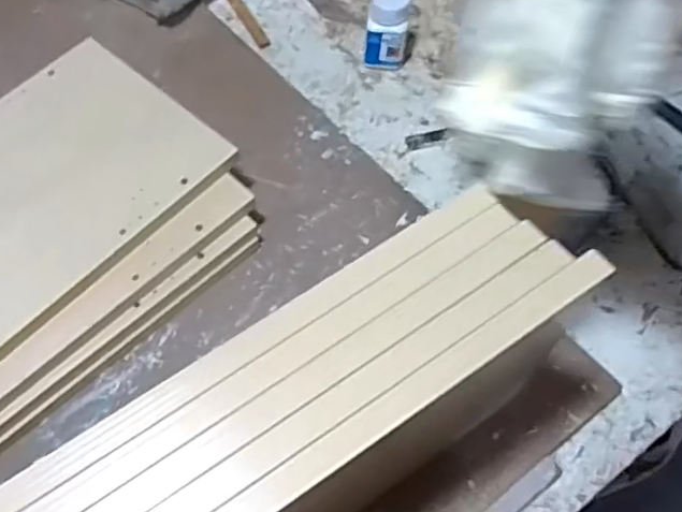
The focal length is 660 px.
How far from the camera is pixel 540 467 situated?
1.608 feet

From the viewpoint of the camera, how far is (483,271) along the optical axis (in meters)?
0.33

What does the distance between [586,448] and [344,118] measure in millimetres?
367

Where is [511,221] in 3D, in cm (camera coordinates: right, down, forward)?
(8.4, -1.7, 34.8)

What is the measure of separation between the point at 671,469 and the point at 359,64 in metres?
1.00

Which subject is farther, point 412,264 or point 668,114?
point 668,114

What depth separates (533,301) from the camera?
323mm

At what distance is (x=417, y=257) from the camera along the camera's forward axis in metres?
0.33

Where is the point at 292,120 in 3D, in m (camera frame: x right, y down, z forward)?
(-0.049, -0.131, 0.643)

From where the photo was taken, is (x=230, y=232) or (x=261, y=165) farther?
(x=261, y=165)

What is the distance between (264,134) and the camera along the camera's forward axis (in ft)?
2.09

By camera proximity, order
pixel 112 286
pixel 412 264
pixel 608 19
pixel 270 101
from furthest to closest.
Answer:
pixel 270 101 > pixel 112 286 > pixel 412 264 > pixel 608 19

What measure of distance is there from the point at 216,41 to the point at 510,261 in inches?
19.14

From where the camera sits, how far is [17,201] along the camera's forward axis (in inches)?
21.18

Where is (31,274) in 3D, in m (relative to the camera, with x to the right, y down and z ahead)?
(-0.261, 0.015, 0.526)

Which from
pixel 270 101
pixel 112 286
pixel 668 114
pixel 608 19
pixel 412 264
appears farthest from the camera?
pixel 270 101

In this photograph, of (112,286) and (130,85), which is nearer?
(112,286)

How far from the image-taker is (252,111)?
65.0 cm

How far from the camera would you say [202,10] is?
73.1 centimetres

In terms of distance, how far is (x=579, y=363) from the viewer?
0.53m

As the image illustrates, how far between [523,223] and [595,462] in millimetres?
245

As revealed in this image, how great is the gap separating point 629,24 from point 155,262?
35.3 cm

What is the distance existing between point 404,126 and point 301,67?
5.18 inches
